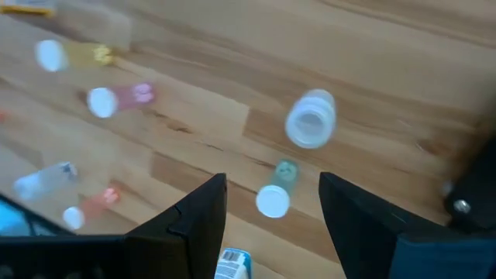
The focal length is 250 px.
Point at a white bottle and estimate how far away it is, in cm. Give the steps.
Pixel: (311, 120)
Edges: (293, 107), (333, 130)
Apparent size = sqrt((333 - 293)^2 + (130 - 107)^2) = 46 px
Real size: about 3.2 cm
Distance = focal length * real size / apparent size = 250 * 3.2 / 46 = 17.4 cm
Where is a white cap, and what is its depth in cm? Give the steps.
Pixel: (273, 197)
Edges: (256, 201), (289, 201)
Apparent size = 289 - 256 = 33 px
Real size: about 2.7 cm
Distance = focal length * real size / apparent size = 250 * 2.7 / 33 = 20.5 cm
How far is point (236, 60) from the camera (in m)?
0.234
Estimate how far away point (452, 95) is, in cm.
19.1
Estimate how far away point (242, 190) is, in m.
0.279
